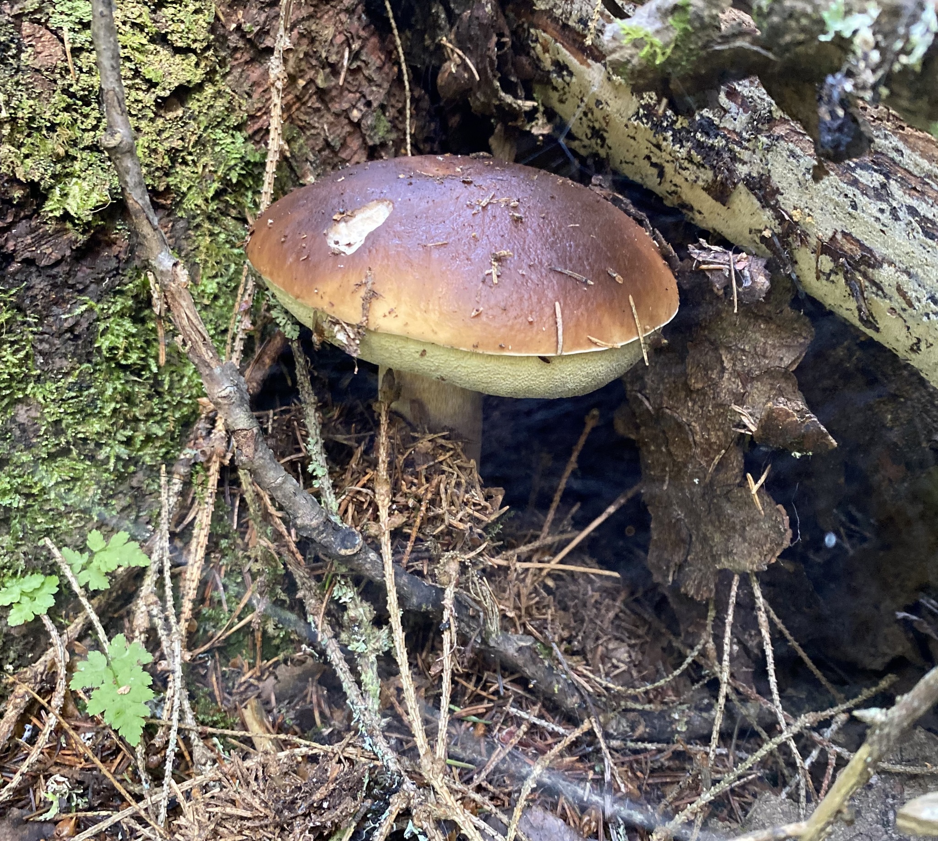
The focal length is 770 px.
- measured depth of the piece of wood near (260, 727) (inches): 10
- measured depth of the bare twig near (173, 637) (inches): 10
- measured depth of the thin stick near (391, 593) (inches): 10
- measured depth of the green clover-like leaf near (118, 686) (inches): 10
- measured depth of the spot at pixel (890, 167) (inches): 9
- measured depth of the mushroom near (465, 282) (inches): 9
